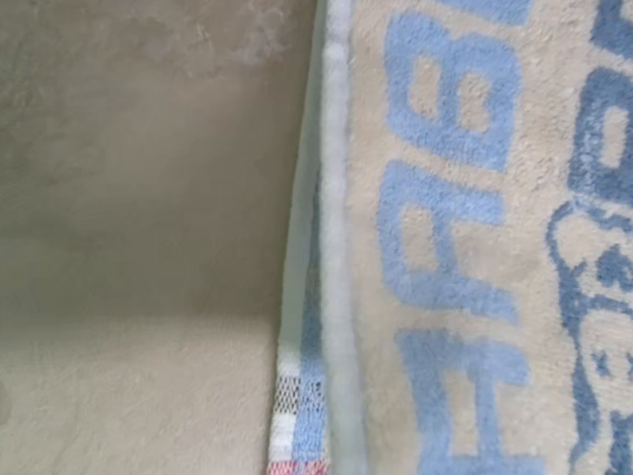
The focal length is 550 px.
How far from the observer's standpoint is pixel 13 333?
0.143 metres

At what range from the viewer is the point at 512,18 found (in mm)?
152

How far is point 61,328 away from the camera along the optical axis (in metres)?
0.145

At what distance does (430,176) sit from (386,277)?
28mm

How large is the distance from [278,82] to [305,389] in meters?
0.080

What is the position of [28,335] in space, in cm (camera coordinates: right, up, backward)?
(-7.5, -2.5, -14.4)

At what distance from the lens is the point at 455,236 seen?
146 mm

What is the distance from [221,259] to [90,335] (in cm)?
3.9

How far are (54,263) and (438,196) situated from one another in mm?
102

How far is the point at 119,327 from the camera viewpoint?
0.147m

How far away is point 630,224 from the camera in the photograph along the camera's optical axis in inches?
6.15

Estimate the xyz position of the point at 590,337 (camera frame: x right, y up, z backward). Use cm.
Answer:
(7.8, -2.7, -14.9)

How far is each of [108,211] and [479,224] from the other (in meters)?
0.099

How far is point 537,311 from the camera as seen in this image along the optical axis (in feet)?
0.483

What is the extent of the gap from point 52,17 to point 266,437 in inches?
4.58

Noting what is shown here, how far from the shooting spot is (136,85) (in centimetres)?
14.7

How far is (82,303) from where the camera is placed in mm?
146

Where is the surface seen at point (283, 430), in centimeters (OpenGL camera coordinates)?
(-0.9, -5.3, -15.5)
